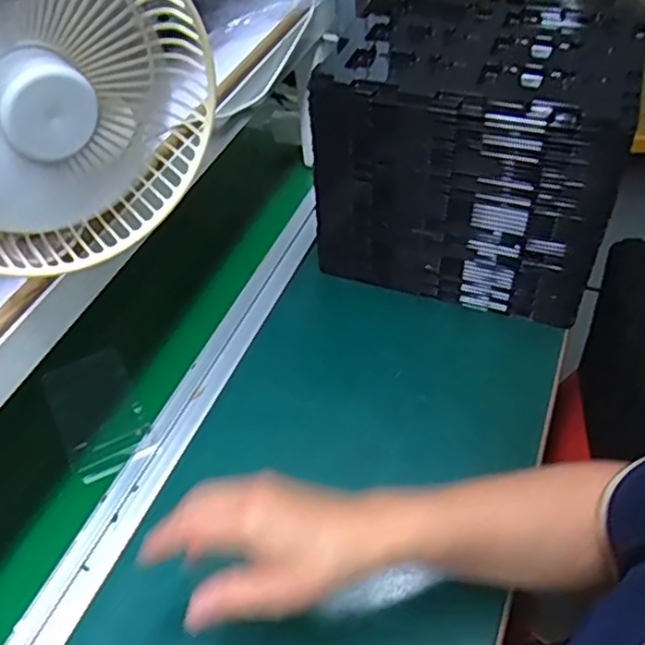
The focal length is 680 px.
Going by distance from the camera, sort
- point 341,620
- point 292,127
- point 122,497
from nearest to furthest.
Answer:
point 341,620
point 122,497
point 292,127

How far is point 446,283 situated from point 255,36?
310mm

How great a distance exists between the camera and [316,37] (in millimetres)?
767

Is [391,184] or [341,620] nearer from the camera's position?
[341,620]

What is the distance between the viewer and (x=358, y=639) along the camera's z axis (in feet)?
1.629

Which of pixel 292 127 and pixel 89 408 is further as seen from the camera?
pixel 292 127

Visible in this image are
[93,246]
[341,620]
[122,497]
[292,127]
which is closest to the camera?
[93,246]

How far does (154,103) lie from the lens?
45.2 cm

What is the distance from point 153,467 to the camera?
61.2 centimetres

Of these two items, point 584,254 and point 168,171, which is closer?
point 168,171

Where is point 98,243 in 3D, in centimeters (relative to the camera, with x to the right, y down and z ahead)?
(-15.0, -5.3, 45.6)

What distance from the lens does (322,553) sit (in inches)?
15.92

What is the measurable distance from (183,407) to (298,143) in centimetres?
42.2

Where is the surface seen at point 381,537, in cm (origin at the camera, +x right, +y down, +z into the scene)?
(3.6, 13.2, 41.8)

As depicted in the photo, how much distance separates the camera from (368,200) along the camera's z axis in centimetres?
66.7

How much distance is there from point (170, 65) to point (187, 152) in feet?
0.181

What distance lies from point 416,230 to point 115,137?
1.040ft

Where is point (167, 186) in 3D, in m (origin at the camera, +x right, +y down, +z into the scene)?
(-0.105, -0.093, 0.463)

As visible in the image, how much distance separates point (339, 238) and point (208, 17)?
0.821 feet

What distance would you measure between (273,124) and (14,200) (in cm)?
55.5

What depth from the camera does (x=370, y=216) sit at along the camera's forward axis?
0.677 meters

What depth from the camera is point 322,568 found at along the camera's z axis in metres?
0.404

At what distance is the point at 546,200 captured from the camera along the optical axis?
0.597 m
